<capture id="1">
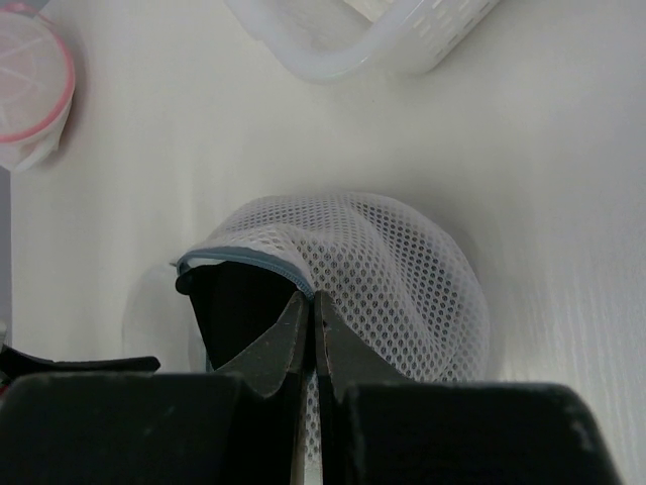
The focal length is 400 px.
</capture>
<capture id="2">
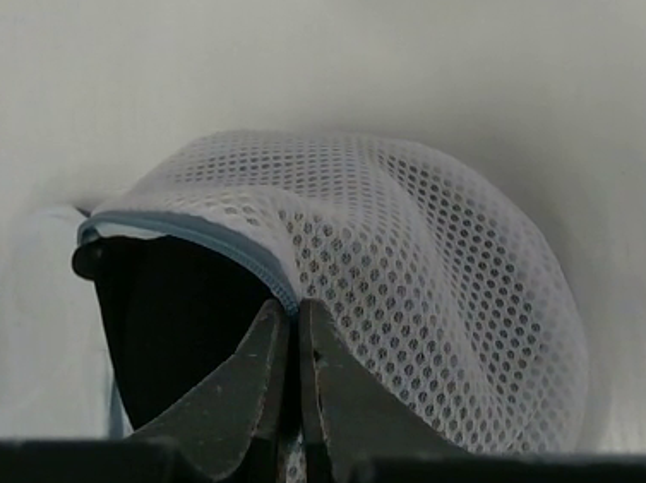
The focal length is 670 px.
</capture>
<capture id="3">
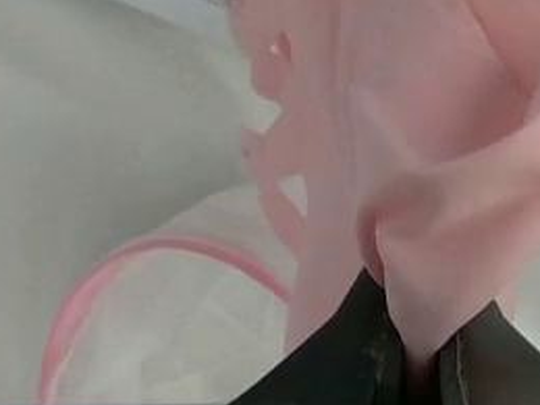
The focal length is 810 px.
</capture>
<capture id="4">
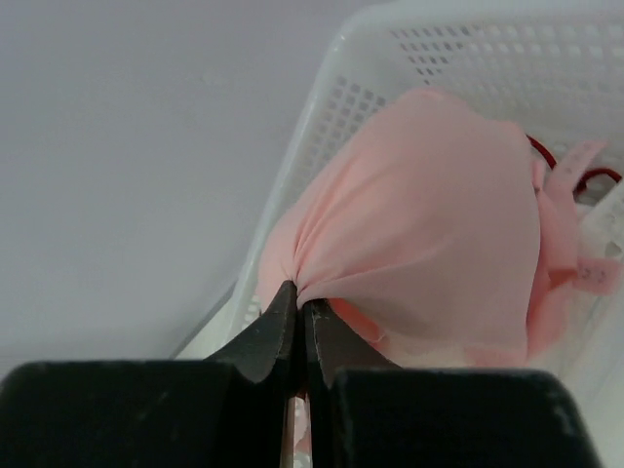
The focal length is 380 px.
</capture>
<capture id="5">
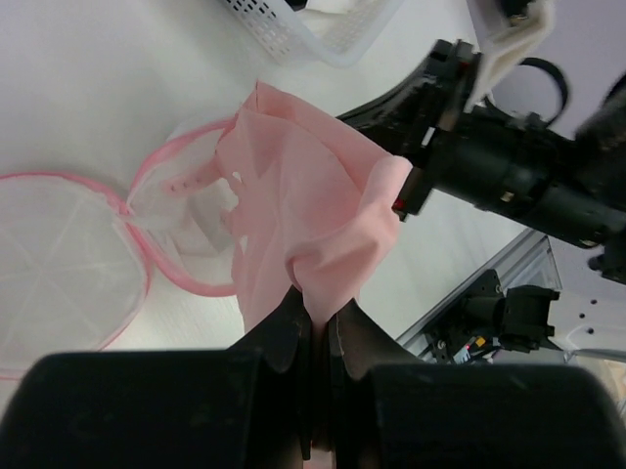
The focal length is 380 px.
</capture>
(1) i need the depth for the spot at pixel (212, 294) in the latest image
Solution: 381 millimetres
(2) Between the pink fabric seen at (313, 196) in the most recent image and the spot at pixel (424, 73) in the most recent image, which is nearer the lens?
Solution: The pink fabric seen at (313, 196) in the most recent image
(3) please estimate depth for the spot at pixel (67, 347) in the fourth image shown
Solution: 608 millimetres
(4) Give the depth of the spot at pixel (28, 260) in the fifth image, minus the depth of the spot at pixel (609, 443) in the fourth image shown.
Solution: 87 millimetres
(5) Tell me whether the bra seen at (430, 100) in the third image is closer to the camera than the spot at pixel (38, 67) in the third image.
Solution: Yes
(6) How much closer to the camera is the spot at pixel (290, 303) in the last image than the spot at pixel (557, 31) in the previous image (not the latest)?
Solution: 93 millimetres
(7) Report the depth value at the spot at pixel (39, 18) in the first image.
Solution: 483 millimetres
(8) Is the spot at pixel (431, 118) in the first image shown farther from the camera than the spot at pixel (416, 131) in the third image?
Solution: Yes
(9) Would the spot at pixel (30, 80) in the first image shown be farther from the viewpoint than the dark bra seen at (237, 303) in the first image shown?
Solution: Yes
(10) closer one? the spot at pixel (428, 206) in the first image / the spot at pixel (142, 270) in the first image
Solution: The spot at pixel (428, 206) in the first image
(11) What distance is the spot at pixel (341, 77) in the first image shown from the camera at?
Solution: 165 millimetres
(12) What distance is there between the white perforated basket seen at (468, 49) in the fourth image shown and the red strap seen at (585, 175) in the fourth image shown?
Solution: 113 millimetres
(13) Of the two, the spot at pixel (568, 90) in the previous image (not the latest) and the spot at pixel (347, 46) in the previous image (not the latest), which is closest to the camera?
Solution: The spot at pixel (568, 90) in the previous image (not the latest)
